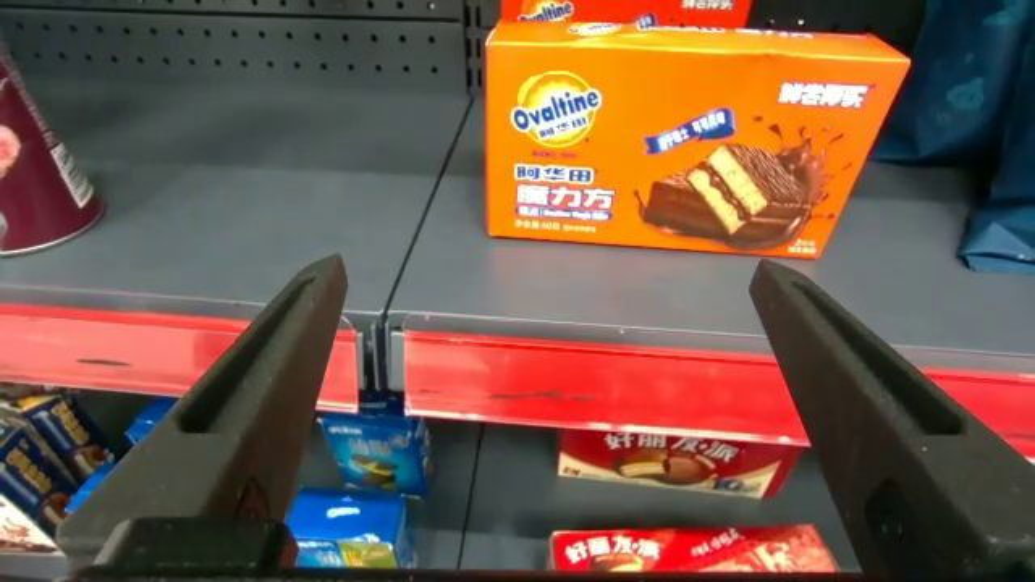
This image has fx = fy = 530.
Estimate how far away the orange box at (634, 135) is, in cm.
24.0
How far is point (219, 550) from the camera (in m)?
0.06
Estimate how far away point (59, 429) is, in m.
0.54
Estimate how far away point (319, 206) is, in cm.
31.5
